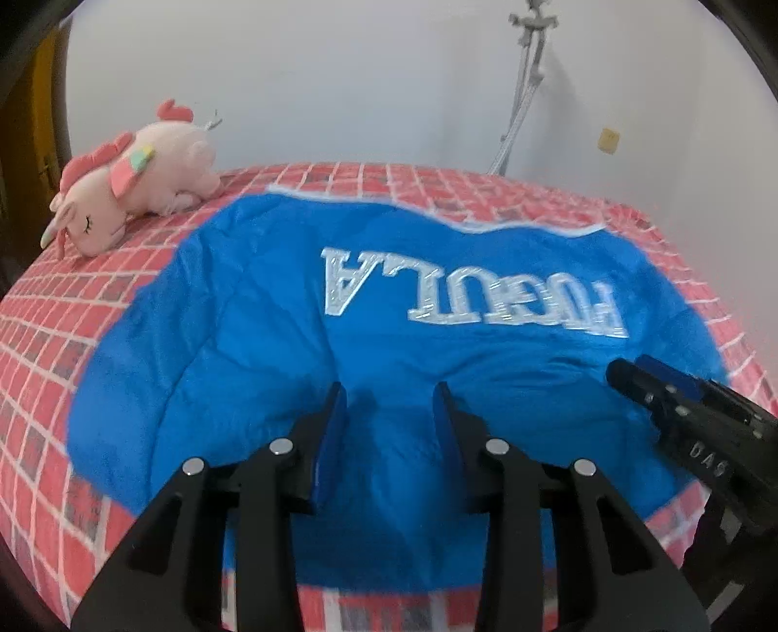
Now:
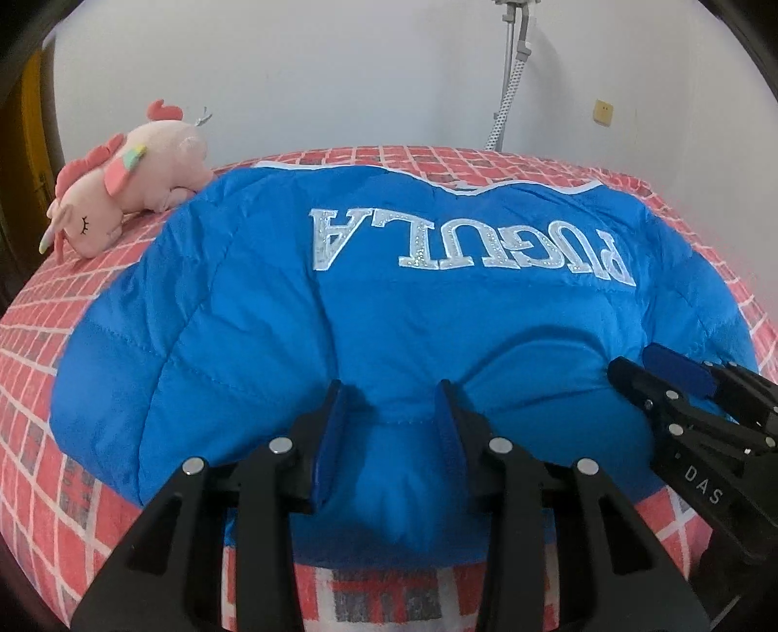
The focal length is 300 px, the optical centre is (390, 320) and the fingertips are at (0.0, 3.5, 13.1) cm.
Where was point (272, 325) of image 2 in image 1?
[278, 367]
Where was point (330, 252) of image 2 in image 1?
[342, 297]
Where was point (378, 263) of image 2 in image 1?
[388, 315]
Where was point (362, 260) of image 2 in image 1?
[374, 310]
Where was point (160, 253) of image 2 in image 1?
[169, 283]
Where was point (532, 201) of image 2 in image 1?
[535, 248]
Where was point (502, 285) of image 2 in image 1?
[502, 341]
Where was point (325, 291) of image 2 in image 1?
[334, 336]
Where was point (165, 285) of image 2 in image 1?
[172, 319]
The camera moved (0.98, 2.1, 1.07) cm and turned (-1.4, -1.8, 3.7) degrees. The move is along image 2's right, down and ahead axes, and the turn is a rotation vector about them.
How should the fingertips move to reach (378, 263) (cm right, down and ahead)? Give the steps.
In image 1: (388, 315)
Lens distortion: small
With the camera's turn undone = (388, 315) rotated by (1.4, 1.8, -3.7) degrees = (397, 308)
Shift in y = 308 - 263 = 45 px
Pixels from centre = 308 - 320 = -12 px
Depth = (focal length × move down - pixels from centre × move ahead) / shift = (300 × 2.1 - (-12) × 1.07) / 45 = (630 - (-12.84)) / 45 = 642.84 / 45 = 14.3 cm
Right of the camera = (x - centre x) × depth / focal length = (378 - 390) × 14.3 / 300 = -0.6 cm
Down from the camera = (y - centre y) × depth / focal length = (263 - 320) × 14.3 / 300 = -2.7 cm
Offset = (right, down, depth) - fingertips = (-0.6, -2.7, 14.3) - (0.0, 3.5, 13.1) = (-0.6, -6.2, 1.2) cm
Between the fingers? no
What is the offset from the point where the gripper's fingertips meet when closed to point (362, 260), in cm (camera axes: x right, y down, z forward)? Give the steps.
In image 1: (374, 310)
Lens distortion: small
With the camera's turn undone = (374, 310) rotated by (1.4, 1.8, -3.7) degrees = (383, 303)
Shift in y = 303 - 260 = 43 px
Pixels from centre = 303 - 320 = -17 px
Depth = (focal length × move down - pixels from centre × move ahead) / shift = (300 × 2.1 - (-17) × 1.07) / 43 = (630 - (-18.19)) / 43 = 648.19 / 43 = 15.1 cm
Right of the camera = (x - centre x) × depth / focal length = (362 - 390) × 15.1 / 300 = -1.4 cm
Down from the camera = (y - centre y) × depth / focal length = (260 - 320) × 15.1 / 300 = -3.0 cm
Offset = (right, down, depth) - fingertips = (-1.4, -3.0, 15.1) - (0.0, 3.5, 13.1) = (-1.4, -6.5, 2.0) cm
Between the fingers? no
